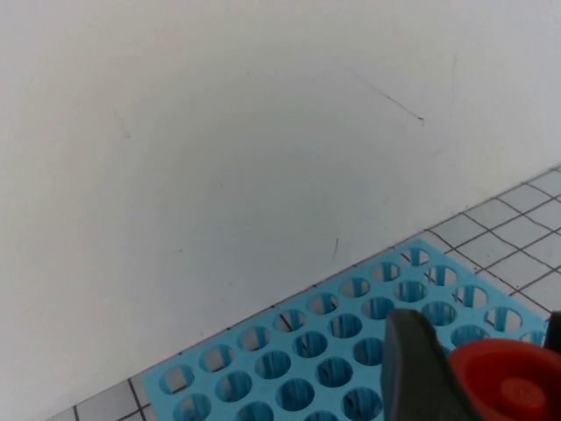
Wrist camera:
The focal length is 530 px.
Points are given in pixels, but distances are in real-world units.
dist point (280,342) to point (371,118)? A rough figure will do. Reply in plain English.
The Euclidean distance from point (280,342) to point (371,118) measures 0.22 m.
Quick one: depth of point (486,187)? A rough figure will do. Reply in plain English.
The camera's distance to point (486,187) comes out to 0.62 m.
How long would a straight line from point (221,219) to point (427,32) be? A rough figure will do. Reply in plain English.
Point (221,219) and point (427,32) are 0.25 m apart.
